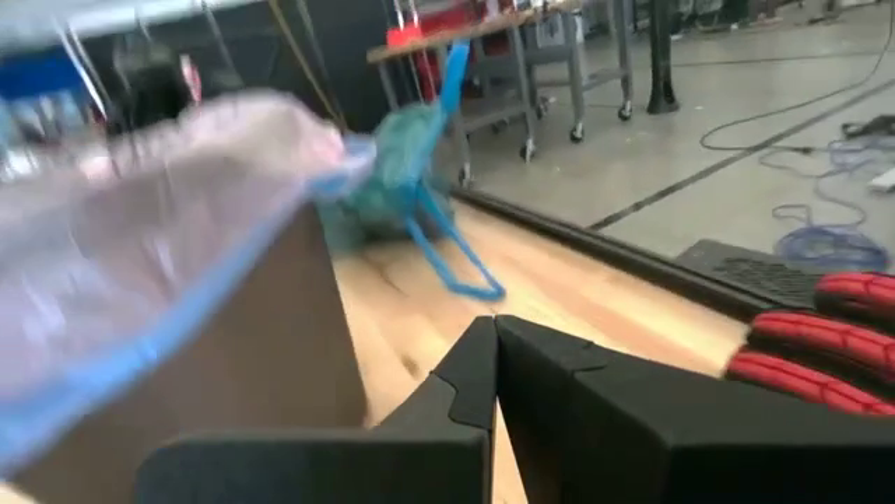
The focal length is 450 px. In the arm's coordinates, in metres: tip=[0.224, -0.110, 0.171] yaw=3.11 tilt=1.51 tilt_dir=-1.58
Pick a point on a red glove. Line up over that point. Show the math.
Red glove: pixel (820, 377)
Spot straight below the gripper: below the picture
Gap right in the picture ≈ 0.144 m
Gap up in the picture ≈ 0.090 m
Picture right, in the arm's axes = (cos(yaw), sin(yaw)) = (cos(3.11), sin(3.11)) = (-1.000, 0.032)
Picture up, in the arm's axes = (-sin(yaw), cos(yaw)) = (-0.032, -1.000)
Move = gap right × picture right + gap up × picture up = 0.144 × (-1.000, 0.032) + 0.090 × (-0.032, -1.000) = (-0.147, -0.085) m
Goal = tip + move = (0.224, -0.110) + (-0.147, -0.085) = (0.077, -0.195) m
Distance to move = √((-0.147)² + (-0.085)²) = 0.170 m
Lined up before the move (within 0.02 m)? 0.170 ≥ 0.02, so no
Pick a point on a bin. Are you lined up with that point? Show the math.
Bin: pixel (210, 367)
Spot straight below the gripper: below the picture
Gap right in the picture ≈ -0.152 m
Gap up in the picture ≈ 0.093 m
Picture right, in the arm's axes = (cos(yaw), sin(yaw)) = (cos(3.11), sin(3.11)) = (-1.000, 0.032)
Picture up, in the arm's axes = (-sin(yaw), cos(yaw)) = (-0.032, -1.000)
Move = gap right × picture right + gap up × picture up = -0.152 × (-1.000, 0.032) + 0.093 × (-0.032, -1.000) = (0.149, -0.098) m
Goal = tip + move = (0.224, -0.110) + (0.149, -0.098) = (0.373, -0.208) m
Distance to move = √(0.149² + (-0.098)²) = 0.178 m
Lined up (within 0.02 m)? 0.178 ≥ 0.02, so no
